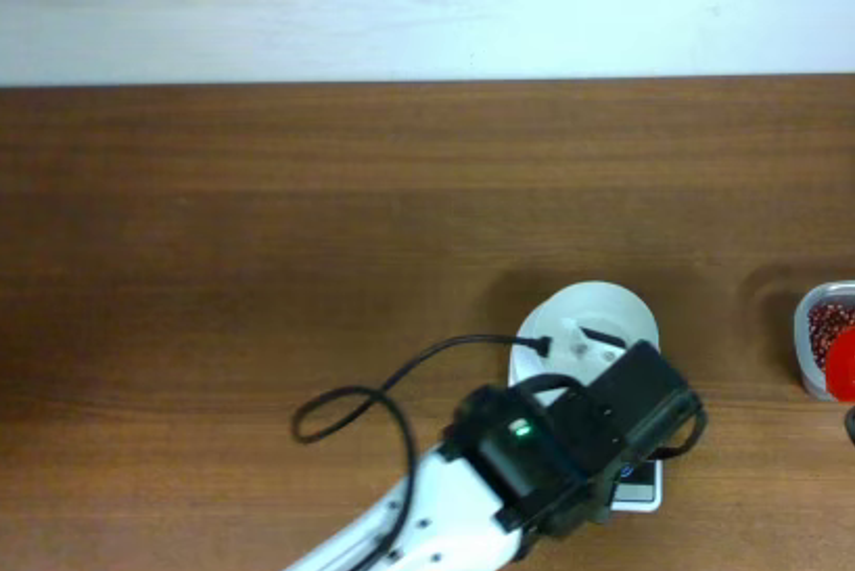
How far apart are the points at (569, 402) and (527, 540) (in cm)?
9.1
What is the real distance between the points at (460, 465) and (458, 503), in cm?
2.0
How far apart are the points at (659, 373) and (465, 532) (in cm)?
15.3
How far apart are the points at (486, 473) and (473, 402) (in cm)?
5.0
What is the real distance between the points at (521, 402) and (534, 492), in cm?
5.1
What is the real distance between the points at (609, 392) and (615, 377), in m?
0.009
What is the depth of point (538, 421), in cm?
49.7
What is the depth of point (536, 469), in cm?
48.2
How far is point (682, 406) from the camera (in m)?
0.561
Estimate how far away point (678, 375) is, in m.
0.540
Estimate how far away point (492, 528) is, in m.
0.465
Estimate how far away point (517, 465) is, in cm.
48.2
